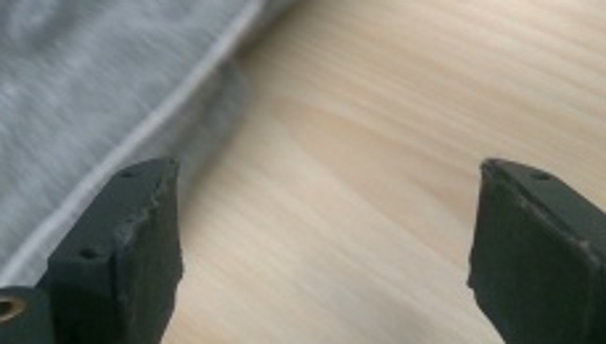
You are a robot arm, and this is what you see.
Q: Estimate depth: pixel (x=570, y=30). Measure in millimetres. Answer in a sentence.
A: The distance from the camera to pixel (x=570, y=30) is 185 mm.
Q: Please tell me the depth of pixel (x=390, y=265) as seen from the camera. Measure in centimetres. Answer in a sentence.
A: From the viewpoint of this photo, pixel (x=390, y=265) is 15.1 cm away.
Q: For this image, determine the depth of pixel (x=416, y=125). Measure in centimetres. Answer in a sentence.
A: In camera coordinates, pixel (x=416, y=125) has a depth of 16.9 cm.
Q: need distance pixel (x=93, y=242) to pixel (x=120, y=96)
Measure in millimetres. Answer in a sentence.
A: The vector from pixel (x=93, y=242) to pixel (x=120, y=96) has a length of 101 mm.
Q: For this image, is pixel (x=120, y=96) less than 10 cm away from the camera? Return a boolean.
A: false
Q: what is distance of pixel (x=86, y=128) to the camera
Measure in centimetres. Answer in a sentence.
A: Pixel (x=86, y=128) is at a depth of 15.9 cm.
